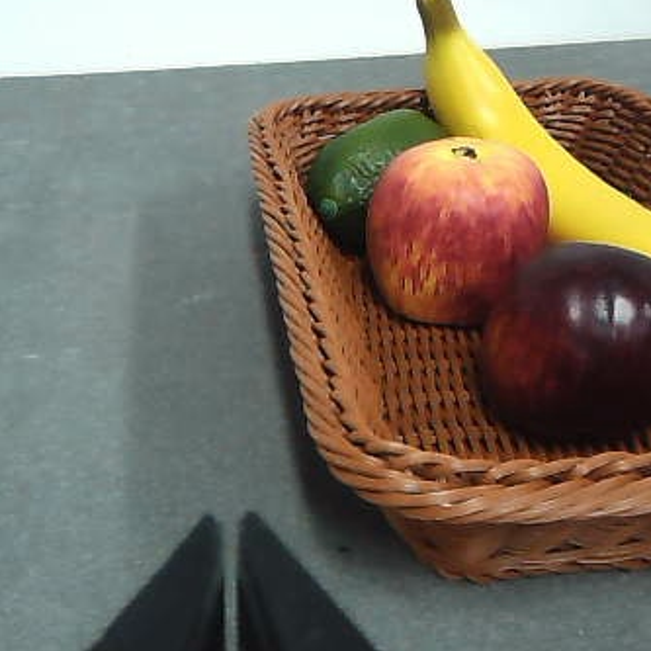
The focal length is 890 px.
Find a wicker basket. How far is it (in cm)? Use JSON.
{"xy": [530, 503], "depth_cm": 20.8}
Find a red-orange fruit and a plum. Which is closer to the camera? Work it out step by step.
Red-orange fruit: at (456, 227), depth ≈ 32.3 cm
Plum: at (583, 335), depth ≈ 26.7 cm
Compare the depths: 26.7 < 32.3
Closer: plum
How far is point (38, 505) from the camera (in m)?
0.296
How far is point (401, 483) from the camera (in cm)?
21.4
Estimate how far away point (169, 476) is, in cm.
30.6
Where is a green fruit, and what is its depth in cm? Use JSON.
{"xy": [364, 167], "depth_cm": 38.6}
